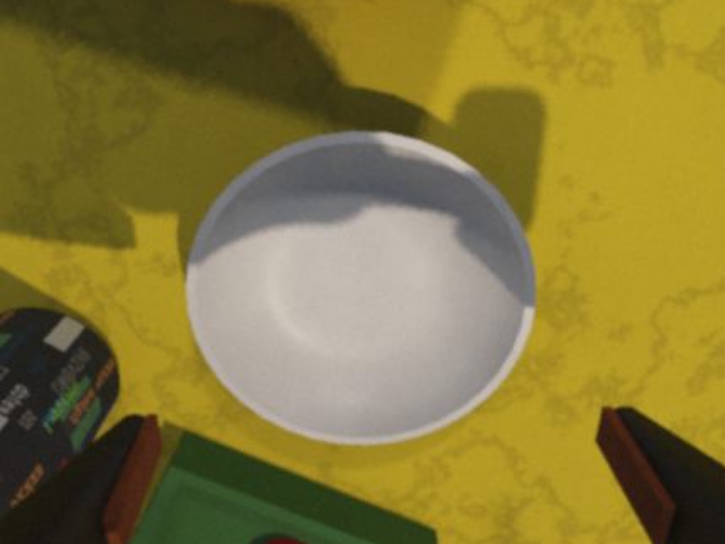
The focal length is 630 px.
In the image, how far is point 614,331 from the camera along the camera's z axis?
0.731ft

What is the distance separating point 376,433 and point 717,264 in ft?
0.418

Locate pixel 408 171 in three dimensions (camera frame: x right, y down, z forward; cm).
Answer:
(1.3, -3.0, 18.8)

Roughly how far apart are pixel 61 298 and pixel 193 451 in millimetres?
74

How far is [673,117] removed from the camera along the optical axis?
7.58 inches

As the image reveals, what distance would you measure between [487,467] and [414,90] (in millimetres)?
148

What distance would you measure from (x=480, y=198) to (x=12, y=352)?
5.86 inches

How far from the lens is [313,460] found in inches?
9.74

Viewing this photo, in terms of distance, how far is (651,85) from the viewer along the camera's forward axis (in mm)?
189

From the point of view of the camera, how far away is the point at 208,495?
252 mm

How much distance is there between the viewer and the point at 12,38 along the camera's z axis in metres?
0.184

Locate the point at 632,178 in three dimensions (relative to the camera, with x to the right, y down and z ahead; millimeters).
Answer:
(85, -29, 200)

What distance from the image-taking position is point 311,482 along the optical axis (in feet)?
0.823

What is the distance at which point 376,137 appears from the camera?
0.172 m
